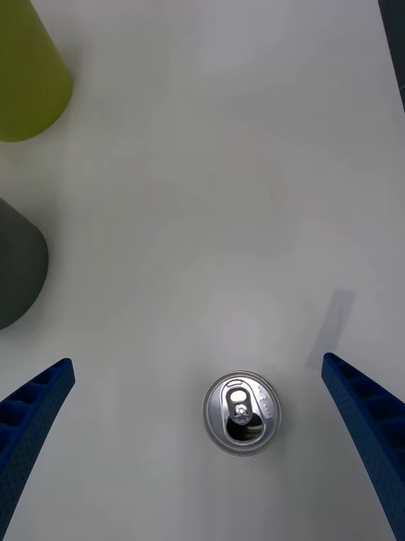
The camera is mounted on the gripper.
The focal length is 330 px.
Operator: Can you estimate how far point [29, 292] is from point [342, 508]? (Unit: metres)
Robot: 0.380 m.
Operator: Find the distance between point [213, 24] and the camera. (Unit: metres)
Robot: 0.472 m.
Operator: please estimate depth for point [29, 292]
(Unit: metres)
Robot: 0.386 m.
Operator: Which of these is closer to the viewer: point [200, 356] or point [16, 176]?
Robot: Point [200, 356].
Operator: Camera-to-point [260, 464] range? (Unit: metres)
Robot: 0.301 m.
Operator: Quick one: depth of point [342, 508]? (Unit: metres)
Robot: 0.279 m.
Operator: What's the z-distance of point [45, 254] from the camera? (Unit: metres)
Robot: 0.408 m.
